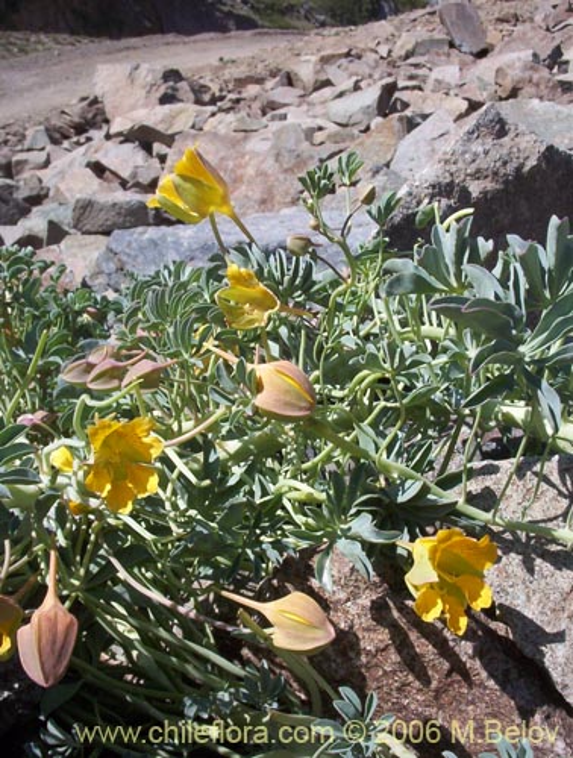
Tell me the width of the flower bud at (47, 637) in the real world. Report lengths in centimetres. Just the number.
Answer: 1.3
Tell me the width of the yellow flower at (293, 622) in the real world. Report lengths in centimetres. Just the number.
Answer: 1.5
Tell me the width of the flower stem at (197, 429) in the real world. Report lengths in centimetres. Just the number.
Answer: 0.2
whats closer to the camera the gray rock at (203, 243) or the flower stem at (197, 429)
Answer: flower stem
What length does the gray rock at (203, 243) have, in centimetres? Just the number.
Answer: 15.4
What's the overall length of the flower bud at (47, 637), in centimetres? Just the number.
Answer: 3.2
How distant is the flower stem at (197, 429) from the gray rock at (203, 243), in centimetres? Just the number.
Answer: 43.3
